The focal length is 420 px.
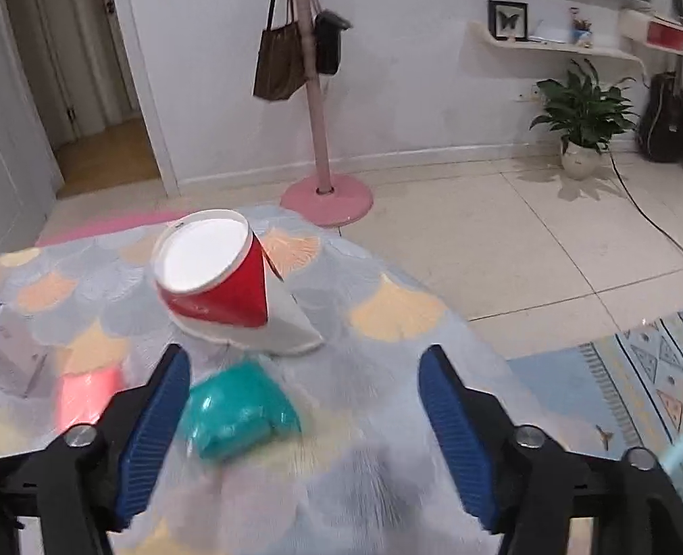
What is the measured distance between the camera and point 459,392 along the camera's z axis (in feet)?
0.321

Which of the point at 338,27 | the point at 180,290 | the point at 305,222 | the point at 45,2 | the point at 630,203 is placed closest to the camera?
the point at 180,290

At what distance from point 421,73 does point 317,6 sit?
1.844 ft

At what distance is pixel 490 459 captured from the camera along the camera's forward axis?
0.075 metres

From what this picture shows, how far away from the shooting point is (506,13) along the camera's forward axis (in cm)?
138.4

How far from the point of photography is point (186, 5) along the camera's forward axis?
1.246 meters

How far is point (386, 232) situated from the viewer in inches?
58.93

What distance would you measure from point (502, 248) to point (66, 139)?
3134mm

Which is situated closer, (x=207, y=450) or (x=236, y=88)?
(x=207, y=450)

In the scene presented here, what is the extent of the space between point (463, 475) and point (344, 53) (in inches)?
65.56

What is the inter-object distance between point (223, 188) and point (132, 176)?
66.8cm

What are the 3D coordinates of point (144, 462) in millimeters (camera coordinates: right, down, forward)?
(-39, 39, 72)

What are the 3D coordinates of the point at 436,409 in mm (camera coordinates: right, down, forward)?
(26, 35, 105)

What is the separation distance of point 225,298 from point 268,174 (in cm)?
167.5

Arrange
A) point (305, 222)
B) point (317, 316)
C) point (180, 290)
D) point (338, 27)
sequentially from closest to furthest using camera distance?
1. point (180, 290)
2. point (317, 316)
3. point (305, 222)
4. point (338, 27)

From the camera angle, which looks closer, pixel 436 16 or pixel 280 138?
pixel 436 16

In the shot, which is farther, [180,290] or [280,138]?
[280,138]

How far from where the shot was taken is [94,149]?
2422 millimetres

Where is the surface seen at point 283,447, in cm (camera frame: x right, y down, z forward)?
(-2.7, 8.3, 19.0)

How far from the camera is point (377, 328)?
23.5 centimetres

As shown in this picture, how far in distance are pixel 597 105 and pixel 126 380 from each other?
188.4cm

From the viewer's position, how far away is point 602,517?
0.063 metres

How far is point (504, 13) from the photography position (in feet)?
4.537
